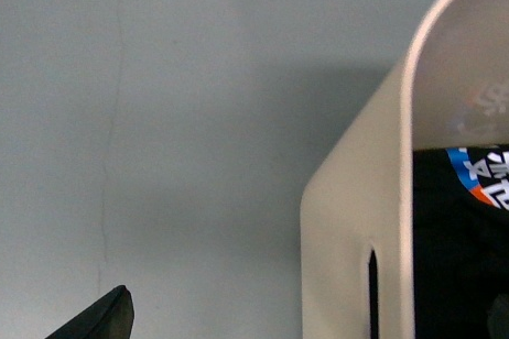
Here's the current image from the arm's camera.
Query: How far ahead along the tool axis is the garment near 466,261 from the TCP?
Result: Something like 169 mm.
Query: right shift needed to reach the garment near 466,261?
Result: Yes
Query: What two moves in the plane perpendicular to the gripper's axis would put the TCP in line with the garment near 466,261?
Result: The gripper should go 127 mm to the right and 106 mm down.
